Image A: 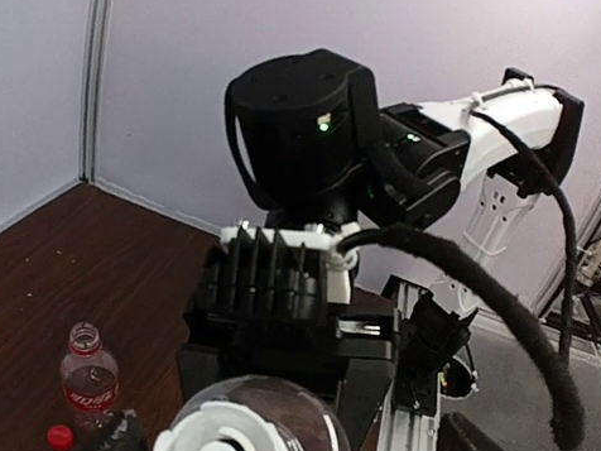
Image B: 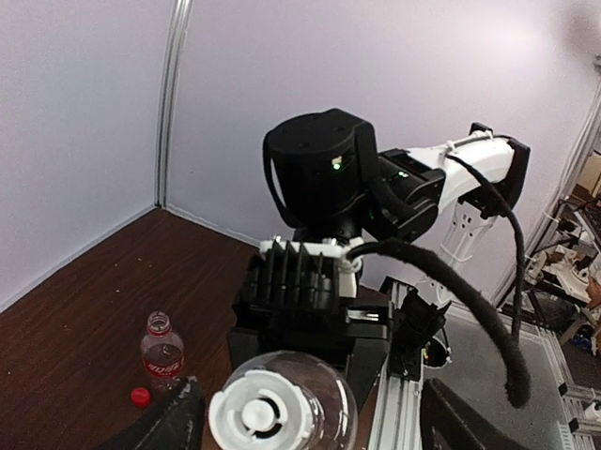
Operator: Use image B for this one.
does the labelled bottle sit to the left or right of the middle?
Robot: left
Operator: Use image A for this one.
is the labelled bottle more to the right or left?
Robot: left
